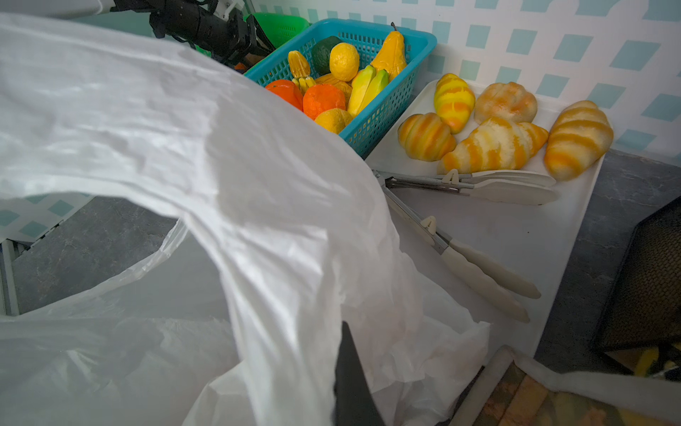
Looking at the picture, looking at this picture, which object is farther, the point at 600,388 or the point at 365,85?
the point at 365,85

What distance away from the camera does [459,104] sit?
1.240 feet

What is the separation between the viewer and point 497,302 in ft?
0.80

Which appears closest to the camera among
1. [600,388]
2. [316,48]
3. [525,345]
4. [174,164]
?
[174,164]

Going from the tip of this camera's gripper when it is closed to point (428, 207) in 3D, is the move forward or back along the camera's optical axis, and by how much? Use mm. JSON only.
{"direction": "forward", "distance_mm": 230}

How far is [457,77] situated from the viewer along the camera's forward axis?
41.8cm

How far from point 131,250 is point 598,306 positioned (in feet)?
2.10

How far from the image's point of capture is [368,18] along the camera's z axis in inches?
18.50

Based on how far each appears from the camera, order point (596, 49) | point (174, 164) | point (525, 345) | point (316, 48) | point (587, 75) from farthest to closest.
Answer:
point (316, 48) → point (587, 75) → point (596, 49) → point (525, 345) → point (174, 164)

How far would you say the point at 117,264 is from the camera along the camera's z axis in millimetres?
400

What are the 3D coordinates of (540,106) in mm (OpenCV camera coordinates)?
(325, -144, 376)

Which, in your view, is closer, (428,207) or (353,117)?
(428,207)

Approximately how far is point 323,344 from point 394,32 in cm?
44.0

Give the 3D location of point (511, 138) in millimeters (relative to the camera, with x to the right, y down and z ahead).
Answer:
(231, -79, 310)

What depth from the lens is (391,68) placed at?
37.4 cm

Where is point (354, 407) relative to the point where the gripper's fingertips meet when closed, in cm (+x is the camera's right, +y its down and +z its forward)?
(0.6, -0.4, -3.7)

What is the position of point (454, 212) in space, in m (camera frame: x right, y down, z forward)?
(0.159, 0.010, 0.316)

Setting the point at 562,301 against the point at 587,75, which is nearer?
the point at 562,301

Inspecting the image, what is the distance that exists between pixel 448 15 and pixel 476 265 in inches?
14.50

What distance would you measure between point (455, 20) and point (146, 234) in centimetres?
62.1

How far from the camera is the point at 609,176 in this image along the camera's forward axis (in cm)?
30.6

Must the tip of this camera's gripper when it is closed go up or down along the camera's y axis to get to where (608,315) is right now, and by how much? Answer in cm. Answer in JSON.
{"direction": "down", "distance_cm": 4.9}

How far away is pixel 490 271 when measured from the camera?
24.7cm

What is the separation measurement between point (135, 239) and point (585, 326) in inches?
24.89

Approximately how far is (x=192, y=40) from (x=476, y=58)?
1.598 ft

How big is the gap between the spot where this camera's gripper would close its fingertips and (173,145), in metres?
0.08

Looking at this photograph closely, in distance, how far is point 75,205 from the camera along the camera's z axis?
0.56m
